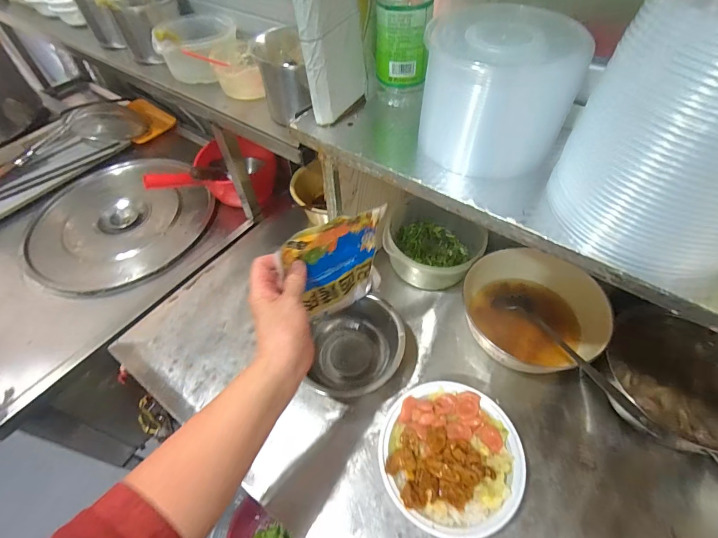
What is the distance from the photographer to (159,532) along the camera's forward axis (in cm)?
26.7

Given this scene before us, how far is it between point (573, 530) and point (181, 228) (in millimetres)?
836

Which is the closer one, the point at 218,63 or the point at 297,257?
the point at 297,257

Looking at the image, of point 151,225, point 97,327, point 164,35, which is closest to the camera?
point 164,35

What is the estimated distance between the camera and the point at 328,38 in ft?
1.28

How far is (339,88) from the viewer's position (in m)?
0.44

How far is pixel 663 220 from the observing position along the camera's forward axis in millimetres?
322

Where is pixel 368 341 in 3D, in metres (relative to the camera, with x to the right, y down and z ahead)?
(0.016, 0.117, 0.601)

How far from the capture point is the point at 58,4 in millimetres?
823

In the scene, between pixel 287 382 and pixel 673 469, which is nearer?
pixel 287 382

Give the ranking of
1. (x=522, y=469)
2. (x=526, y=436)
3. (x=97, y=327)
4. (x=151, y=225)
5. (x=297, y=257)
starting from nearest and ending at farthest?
(x=297, y=257) < (x=522, y=469) < (x=526, y=436) < (x=97, y=327) < (x=151, y=225)

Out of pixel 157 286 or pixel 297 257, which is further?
pixel 157 286

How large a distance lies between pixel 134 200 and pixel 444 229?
0.71 metres

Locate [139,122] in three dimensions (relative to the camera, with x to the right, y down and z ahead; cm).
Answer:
(-59.4, -39.7, 100.7)

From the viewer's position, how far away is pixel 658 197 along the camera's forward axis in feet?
1.04

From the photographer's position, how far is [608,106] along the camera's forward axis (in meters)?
0.31

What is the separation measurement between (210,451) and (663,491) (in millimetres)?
536

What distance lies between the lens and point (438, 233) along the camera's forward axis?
0.70 metres

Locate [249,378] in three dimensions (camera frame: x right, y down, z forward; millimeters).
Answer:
(-96, 96, 325)

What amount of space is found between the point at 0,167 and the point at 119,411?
0.67 m

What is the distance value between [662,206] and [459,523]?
0.38 meters

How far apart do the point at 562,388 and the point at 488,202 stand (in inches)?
13.21

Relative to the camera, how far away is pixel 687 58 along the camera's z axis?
262 mm
